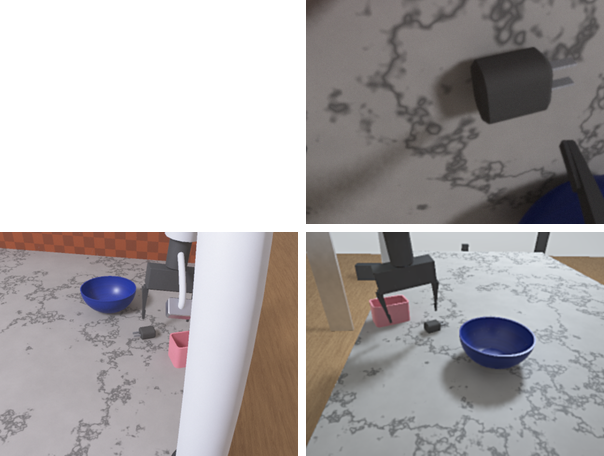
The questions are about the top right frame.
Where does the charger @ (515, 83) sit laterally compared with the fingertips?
Roughly 3.8 centimetres right.
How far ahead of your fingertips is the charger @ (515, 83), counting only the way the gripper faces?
2.9 centimetres forward.
